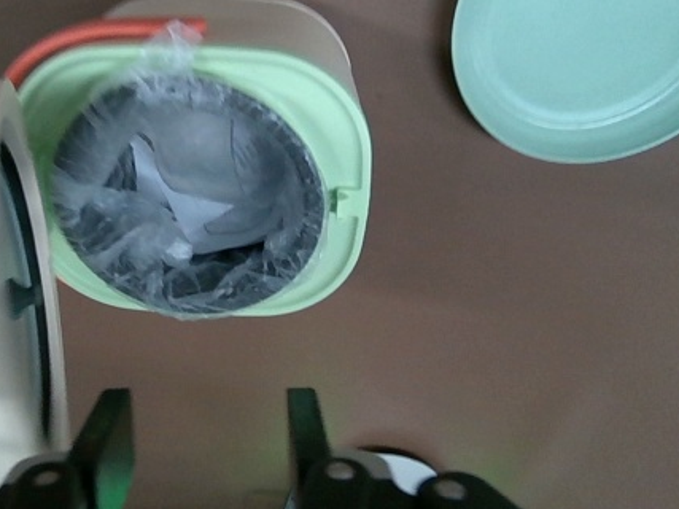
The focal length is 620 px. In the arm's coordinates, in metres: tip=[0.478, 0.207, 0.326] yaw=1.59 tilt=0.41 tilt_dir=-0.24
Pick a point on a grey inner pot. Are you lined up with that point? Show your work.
Grey inner pot: pixel (188, 183)
Going straight down, the gripper lands at: (267, 136)
Offset right in the image ≈ -0.041 m
Offset up in the image ≈ -0.026 m
Image right, in the arm's axes = (cos(yaw), sin(yaw)) = (cos(1.59), sin(1.59)) = (-0.019, 1.000)
Image up, in the arm's axes = (-sin(yaw), cos(yaw)) = (-1.000, -0.019)
Move = offset right · image right + offset up · image up = -0.041 · (-0.019, 1.000) + (-0.026) · (-1.000, -0.019) = (0.027, -0.041) m
New position = tip + move = (0.478, 0.207) + (0.027, -0.041) = (0.505, 0.166) m
Distance to move = √(0.027² + (-0.041)²) = 0.049 m
Lined up (within 0.02 m)? 0.049 ≥ 0.02, so no
